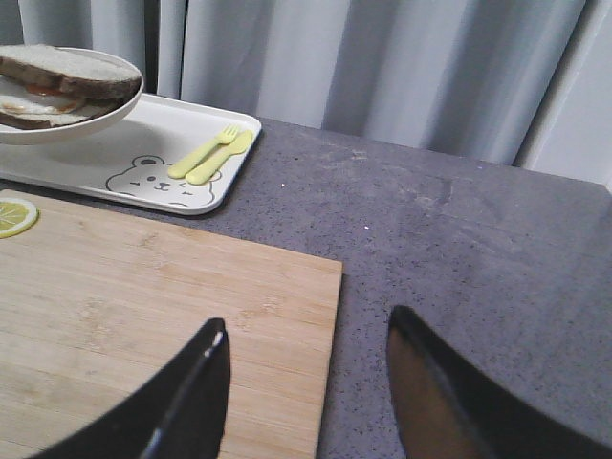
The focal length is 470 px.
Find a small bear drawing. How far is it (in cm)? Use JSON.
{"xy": [145, 181], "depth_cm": 52.0}
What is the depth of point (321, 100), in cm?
71.6
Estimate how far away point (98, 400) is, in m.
0.289
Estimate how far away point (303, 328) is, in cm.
35.9
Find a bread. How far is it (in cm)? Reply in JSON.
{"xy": [52, 86], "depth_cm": 50.7}
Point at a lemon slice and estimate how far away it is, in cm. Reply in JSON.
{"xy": [17, 212], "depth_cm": 41.6}
